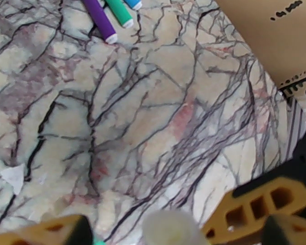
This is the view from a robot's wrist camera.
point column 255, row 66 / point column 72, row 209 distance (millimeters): 469
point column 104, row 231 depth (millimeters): 252
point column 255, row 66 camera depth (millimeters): 575
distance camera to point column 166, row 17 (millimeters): 427
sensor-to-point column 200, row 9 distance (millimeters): 509
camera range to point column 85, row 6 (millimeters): 326
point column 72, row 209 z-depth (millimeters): 240
